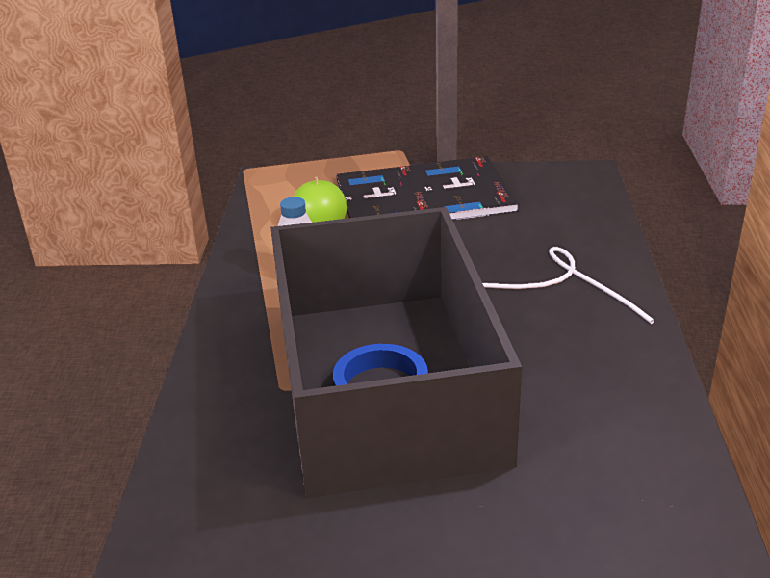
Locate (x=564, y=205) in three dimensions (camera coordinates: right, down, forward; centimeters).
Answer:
(25.0, -11.6, 131.6)

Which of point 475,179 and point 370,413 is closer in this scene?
point 370,413

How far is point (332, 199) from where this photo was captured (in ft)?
4.058

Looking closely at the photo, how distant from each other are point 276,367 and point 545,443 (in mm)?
304

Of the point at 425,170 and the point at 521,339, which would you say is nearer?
the point at 521,339

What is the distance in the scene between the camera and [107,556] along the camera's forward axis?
0.821 metres

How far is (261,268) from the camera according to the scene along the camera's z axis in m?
1.207

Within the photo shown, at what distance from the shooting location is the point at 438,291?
1.126 metres

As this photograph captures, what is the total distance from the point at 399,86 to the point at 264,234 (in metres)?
2.587

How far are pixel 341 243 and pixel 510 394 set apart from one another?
0.313m

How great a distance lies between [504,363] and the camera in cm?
83.1

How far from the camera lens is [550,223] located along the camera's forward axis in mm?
1277

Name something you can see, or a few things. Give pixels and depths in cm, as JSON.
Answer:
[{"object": "book", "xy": [429, 189], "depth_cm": 134.6}]

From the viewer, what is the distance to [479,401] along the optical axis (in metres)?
0.840

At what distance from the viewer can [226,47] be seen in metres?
4.186

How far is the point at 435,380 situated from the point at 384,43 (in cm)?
355.5

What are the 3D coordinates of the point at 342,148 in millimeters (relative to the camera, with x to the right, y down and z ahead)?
(-149, -486, 3283)

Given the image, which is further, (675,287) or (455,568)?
(675,287)
